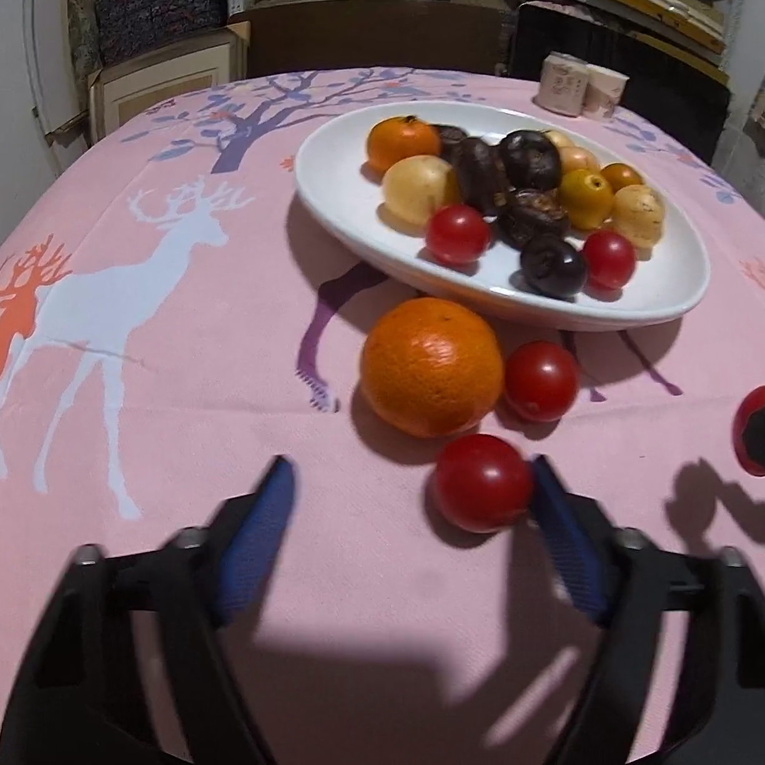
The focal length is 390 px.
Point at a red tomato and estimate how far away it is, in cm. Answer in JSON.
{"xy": [482, 484], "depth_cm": 10.1}
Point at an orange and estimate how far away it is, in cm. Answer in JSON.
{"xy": [430, 366], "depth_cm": 11.0}
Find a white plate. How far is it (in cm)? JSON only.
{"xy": [343, 199], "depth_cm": 20.0}
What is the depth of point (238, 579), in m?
0.07
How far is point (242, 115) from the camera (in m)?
0.33
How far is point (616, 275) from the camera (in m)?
0.16
